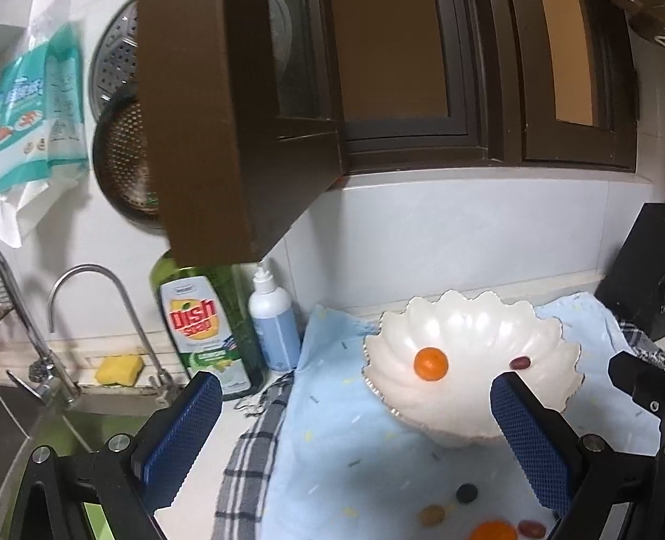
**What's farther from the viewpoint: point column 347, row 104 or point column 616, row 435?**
point column 347, row 104

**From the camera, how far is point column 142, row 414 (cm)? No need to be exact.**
44

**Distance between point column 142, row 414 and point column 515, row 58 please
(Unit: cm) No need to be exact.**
87

